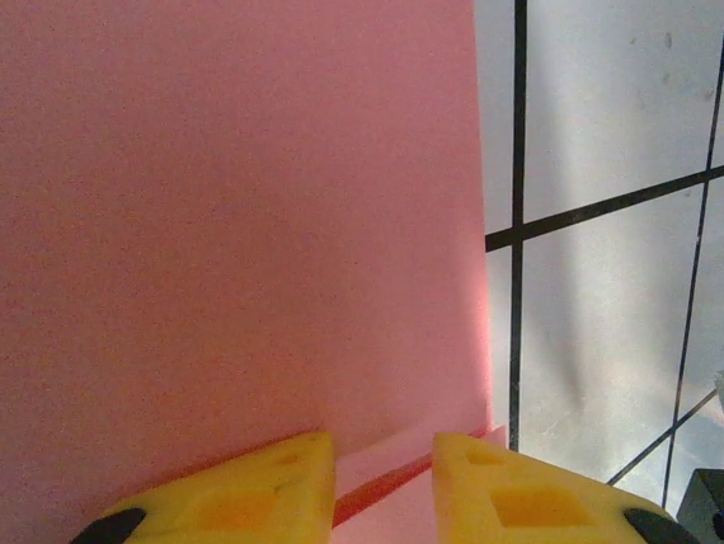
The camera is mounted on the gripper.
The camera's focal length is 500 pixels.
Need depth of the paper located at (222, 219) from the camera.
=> about 0.073 m
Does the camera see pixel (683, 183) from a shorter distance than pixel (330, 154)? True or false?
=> false
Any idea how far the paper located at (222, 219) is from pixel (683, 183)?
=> about 0.150 m
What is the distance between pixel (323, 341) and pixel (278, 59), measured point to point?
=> about 0.046 m
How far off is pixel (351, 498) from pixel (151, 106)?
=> about 0.079 m
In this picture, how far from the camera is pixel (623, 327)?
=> about 0.153 m
